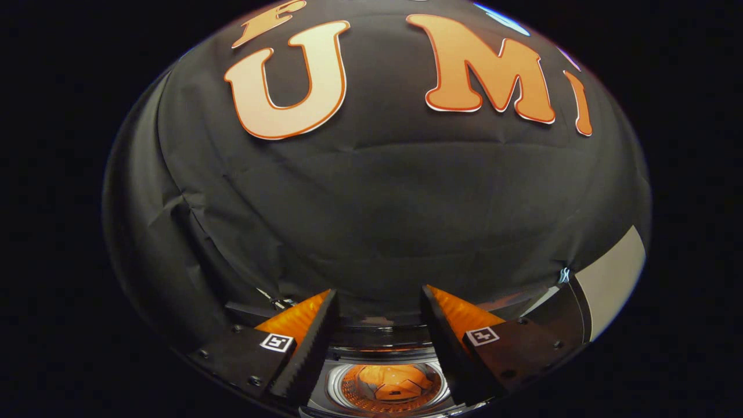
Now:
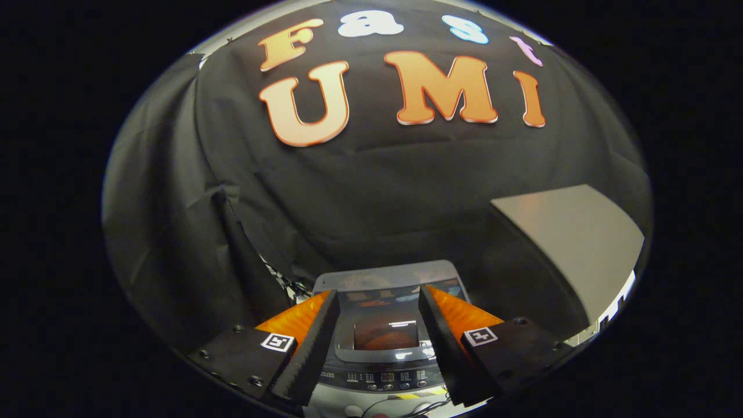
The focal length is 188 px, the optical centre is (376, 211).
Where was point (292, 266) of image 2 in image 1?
[278, 282]
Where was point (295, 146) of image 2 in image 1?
[267, 139]
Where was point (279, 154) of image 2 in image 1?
[249, 151]
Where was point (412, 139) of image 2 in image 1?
[444, 135]
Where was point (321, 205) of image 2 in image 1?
[306, 222]
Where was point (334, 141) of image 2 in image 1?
[322, 132]
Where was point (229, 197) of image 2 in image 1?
[193, 209]
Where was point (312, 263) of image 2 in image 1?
[303, 276]
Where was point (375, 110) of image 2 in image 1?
[391, 88]
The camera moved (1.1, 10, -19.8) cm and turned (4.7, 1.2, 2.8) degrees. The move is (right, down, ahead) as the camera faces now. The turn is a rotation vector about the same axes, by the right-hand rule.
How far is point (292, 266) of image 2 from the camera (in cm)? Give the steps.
Match in image 1: (278, 282)
Lens distortion: too large to triangulate
Estimated depth ≈ 80.7 cm
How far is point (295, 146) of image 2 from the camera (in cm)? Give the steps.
Match in image 1: (267, 139)
Lens distortion: too large to triangulate
Estimated depth ≈ 53.6 cm
